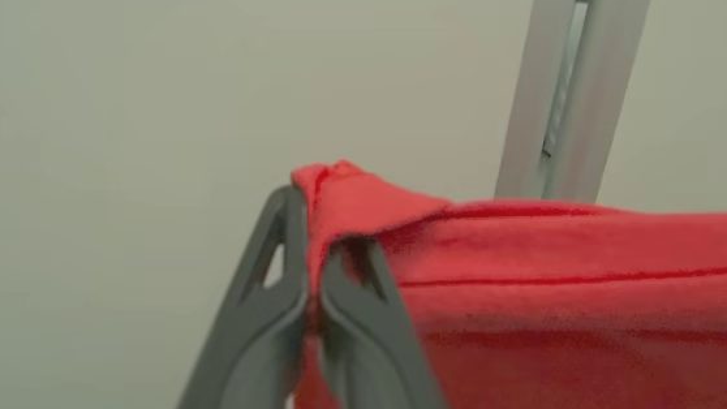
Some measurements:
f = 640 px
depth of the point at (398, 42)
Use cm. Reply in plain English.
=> It's roughly 43.9 cm from the lens.
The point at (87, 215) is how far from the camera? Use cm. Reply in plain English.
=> Roughly 45.5 cm from the viewpoint.
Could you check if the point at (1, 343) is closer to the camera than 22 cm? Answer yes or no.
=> No
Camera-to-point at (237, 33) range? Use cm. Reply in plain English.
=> The depth is 42.2 cm.
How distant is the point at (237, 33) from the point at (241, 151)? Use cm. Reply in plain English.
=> Roughly 8.5 cm.
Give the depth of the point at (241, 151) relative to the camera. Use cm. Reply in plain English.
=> The camera is 45.2 cm from the point at (241, 151).
